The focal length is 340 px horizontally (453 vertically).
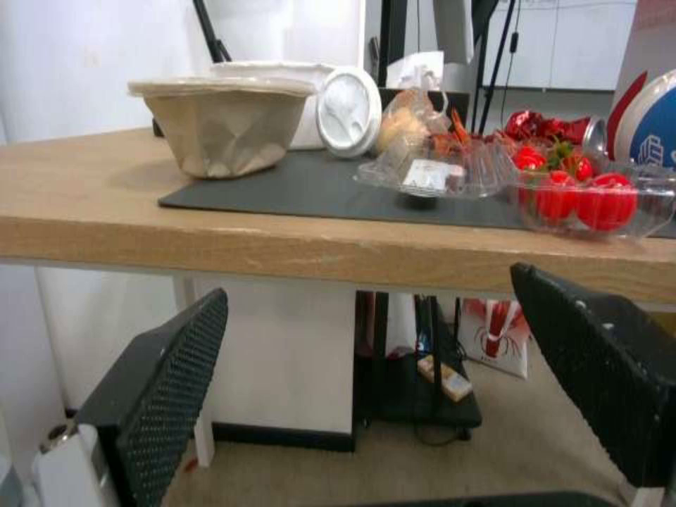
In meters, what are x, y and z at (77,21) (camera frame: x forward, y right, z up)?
(0.782, -0.605, 0.420)

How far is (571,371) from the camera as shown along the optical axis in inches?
3.56

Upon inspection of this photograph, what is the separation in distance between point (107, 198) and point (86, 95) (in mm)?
759

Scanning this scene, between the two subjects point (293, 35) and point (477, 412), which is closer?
point (293, 35)

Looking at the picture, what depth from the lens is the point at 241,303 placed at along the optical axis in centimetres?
93.5

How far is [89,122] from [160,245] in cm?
83.9

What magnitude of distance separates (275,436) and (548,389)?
3.375 feet

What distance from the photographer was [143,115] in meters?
0.828

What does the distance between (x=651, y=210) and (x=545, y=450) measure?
3.597 ft

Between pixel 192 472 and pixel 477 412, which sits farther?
pixel 477 412

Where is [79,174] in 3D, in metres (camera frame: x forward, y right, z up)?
(0.328, -0.251, 0.064)

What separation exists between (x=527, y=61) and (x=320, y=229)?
8.403 ft

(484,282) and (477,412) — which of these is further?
(477,412)

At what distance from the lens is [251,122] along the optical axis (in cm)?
29.8

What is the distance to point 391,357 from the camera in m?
1.280

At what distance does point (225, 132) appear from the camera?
29.0 centimetres

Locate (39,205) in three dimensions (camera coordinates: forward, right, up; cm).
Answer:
(24.1, -21.2, 3.0)

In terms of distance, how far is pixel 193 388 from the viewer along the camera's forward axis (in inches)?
3.73

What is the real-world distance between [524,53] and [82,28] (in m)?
2.393

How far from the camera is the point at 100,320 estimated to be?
0.971 meters

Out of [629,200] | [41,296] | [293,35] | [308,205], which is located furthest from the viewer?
[41,296]

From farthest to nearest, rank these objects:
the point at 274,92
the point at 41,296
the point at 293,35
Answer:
the point at 41,296
the point at 293,35
the point at 274,92

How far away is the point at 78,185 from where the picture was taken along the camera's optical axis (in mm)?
292
